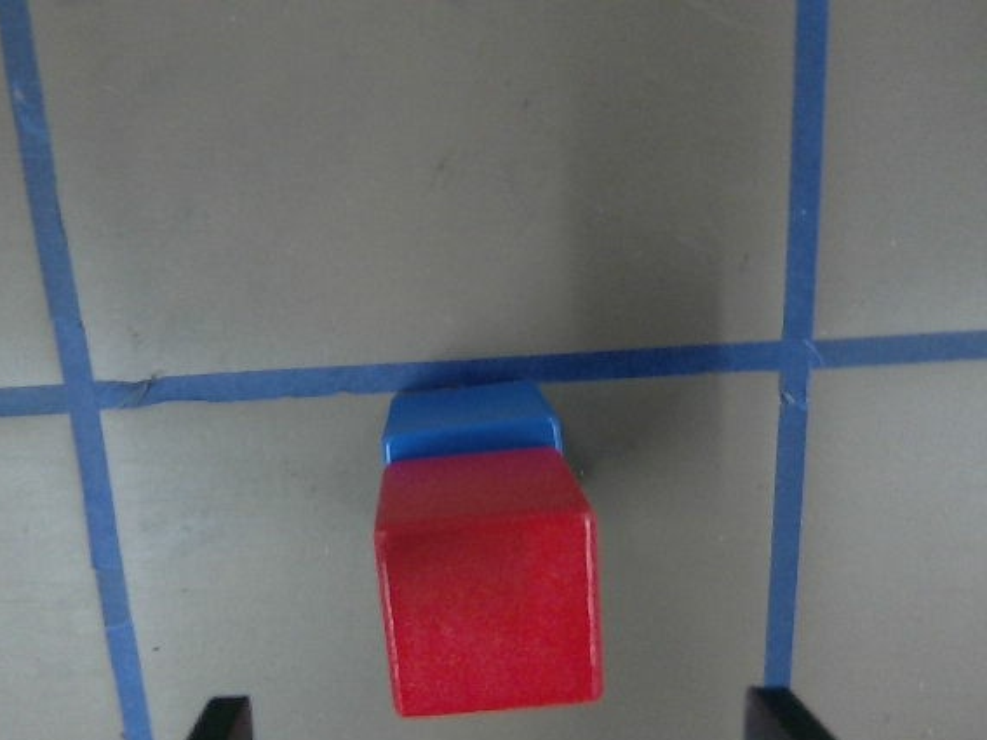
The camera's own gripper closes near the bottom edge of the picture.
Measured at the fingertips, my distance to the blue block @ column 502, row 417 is 8.9 centimeters.
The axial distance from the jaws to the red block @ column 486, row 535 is 2.2 centimeters.
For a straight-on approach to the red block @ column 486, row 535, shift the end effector 0.0 centimeters to the left and 3.1 centimeters up.
